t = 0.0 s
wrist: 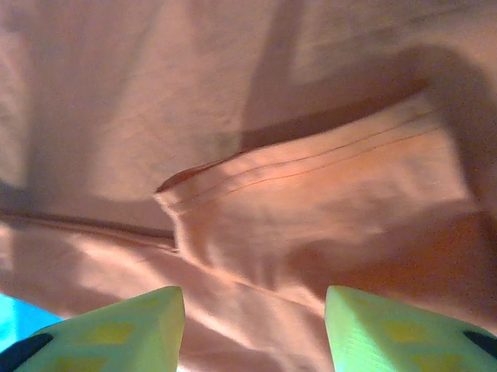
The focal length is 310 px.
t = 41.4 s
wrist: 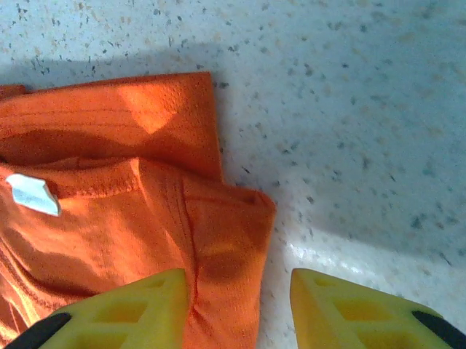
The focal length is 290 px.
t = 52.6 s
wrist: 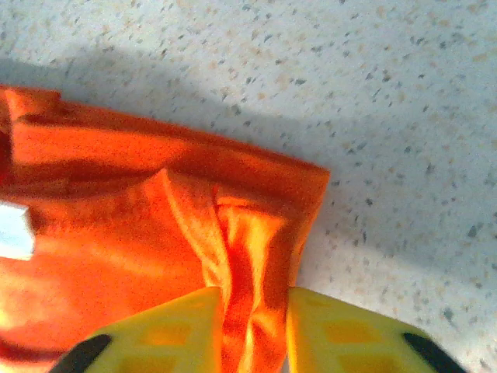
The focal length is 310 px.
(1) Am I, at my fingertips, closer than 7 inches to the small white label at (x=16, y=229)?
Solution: yes
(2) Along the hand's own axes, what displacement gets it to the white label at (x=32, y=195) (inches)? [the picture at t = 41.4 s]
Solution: left 3.5 inches; up 0.4 inches; forward 1.5 inches
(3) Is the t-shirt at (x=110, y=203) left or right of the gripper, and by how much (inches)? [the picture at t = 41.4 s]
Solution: left 2.1 inches
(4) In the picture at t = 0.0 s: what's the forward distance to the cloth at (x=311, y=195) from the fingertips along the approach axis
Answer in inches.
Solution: 3.1 inches
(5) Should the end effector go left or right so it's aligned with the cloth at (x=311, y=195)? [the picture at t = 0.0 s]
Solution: right
